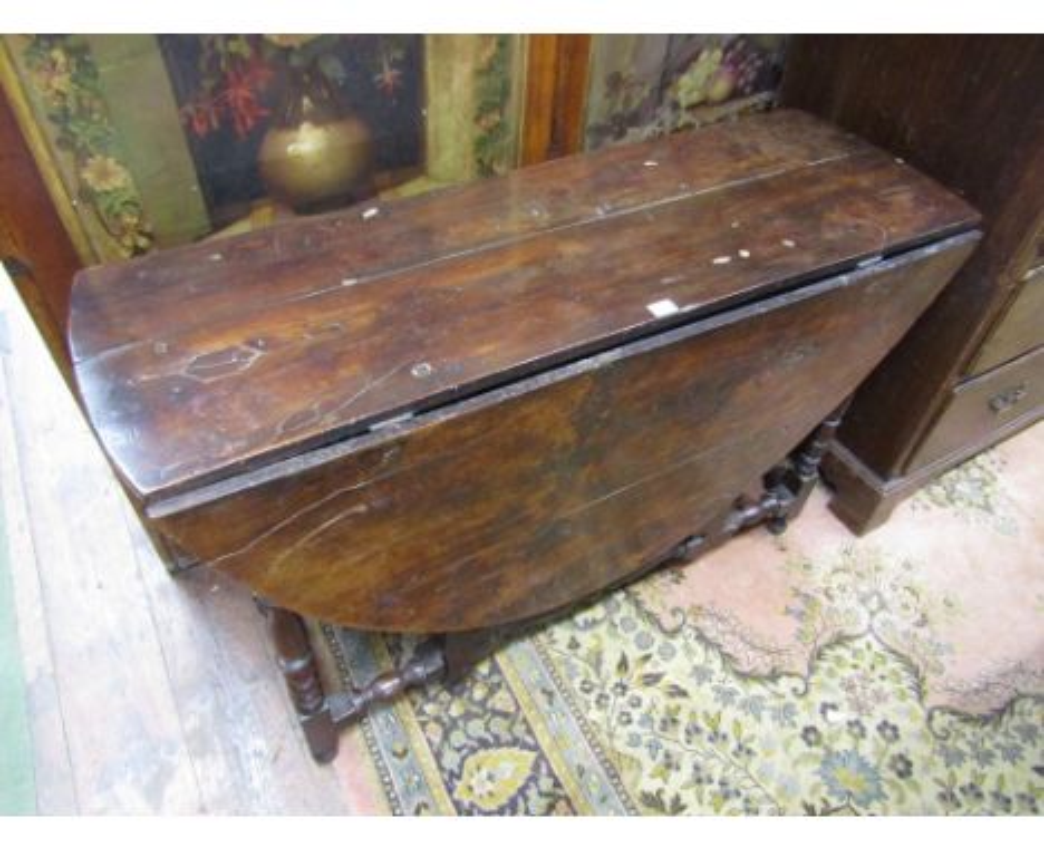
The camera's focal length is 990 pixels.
the oval wooden table top @ (471,286) to the surface at (250,5) straight line - 0.6 m
the oval wooden table top @ (471,286) distance to camera - 1.5 m
measured distance the turned table leg @ (302,679) to the surface at (284,507) - 0.5 m
the turned table leg @ (302,679) depth value - 1.7 m
